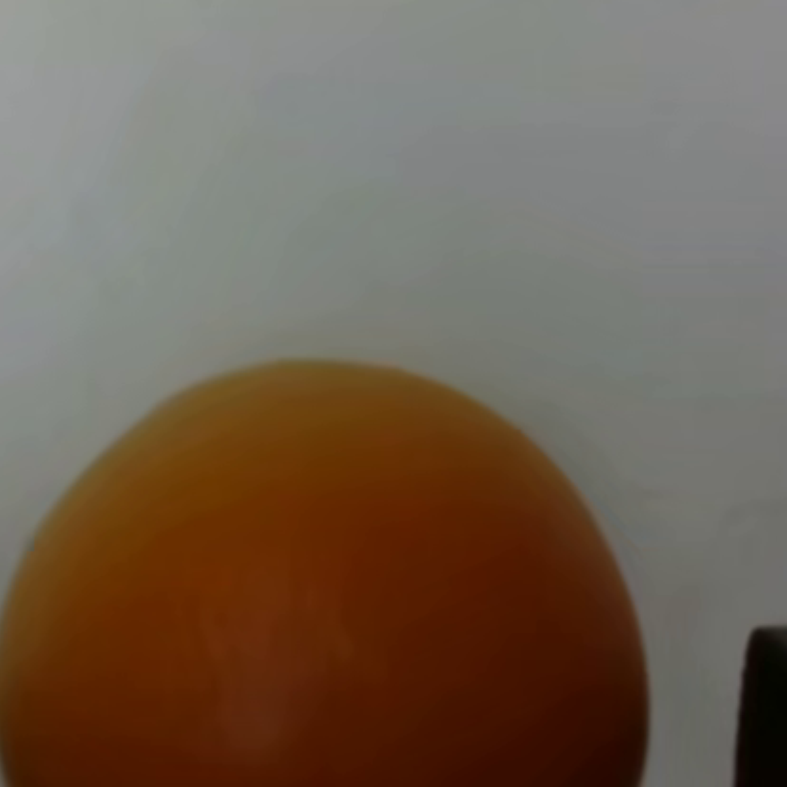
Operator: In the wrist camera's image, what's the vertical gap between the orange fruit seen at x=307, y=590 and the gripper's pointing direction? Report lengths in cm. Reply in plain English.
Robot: A correction of 2.3 cm up.
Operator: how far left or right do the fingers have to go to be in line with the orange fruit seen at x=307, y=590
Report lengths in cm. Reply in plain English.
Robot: It comes to 0.2 cm to the left.
